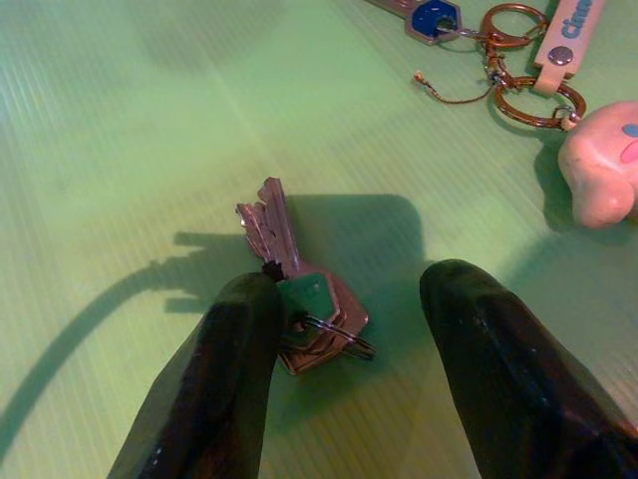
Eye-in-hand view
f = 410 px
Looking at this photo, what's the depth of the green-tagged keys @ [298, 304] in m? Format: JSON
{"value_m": 0.105}
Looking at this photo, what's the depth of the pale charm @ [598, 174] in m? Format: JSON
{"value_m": 0.106}
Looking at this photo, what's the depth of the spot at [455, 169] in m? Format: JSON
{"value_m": 0.133}
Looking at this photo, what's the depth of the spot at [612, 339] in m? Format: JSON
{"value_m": 0.111}
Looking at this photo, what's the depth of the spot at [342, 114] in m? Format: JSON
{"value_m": 0.144}
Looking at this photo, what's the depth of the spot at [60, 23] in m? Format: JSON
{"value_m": 0.163}
